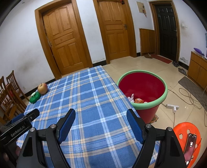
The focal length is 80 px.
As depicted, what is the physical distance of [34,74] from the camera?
4.781 ft

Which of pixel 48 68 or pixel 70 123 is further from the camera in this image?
pixel 48 68

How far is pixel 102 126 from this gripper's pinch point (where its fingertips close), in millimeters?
96

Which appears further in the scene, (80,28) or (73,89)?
(80,28)

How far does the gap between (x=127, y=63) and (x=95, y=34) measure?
101.5cm

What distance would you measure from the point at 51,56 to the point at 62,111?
1854 millimetres

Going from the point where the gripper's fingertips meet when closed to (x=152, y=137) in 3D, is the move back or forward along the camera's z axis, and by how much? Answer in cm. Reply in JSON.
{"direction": "back", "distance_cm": 7.7}

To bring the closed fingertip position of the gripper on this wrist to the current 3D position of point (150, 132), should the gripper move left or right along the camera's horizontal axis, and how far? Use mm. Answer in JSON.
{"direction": "right", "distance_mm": 46}

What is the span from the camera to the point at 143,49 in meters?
2.02

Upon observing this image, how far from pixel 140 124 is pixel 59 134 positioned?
8.6cm

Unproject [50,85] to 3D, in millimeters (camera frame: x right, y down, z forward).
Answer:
(-353, -21, 472)

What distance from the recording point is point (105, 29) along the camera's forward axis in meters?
1.63

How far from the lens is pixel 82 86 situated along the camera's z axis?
1.235 feet

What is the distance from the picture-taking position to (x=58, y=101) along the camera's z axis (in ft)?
1.04

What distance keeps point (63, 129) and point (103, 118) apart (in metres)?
0.16

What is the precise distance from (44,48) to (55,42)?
36.7 centimetres

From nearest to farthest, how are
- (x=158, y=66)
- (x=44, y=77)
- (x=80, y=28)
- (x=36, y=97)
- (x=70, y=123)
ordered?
(x=70, y=123) → (x=36, y=97) → (x=80, y=28) → (x=158, y=66) → (x=44, y=77)

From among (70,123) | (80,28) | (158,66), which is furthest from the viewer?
(158,66)

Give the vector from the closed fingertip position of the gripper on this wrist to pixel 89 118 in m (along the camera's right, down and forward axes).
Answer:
(-0.039, 0.054, 0.096)

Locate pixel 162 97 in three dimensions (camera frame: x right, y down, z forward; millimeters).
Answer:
(221, 32, 227)

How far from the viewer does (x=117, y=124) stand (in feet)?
0.64

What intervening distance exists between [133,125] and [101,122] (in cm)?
14.2

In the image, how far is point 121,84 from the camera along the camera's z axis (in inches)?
15.97

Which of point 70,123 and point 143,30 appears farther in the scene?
point 143,30

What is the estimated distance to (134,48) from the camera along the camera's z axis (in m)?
1.95

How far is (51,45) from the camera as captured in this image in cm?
150.6

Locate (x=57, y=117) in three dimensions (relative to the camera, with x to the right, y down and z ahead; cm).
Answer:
(-15.9, 10.6, 24.4)
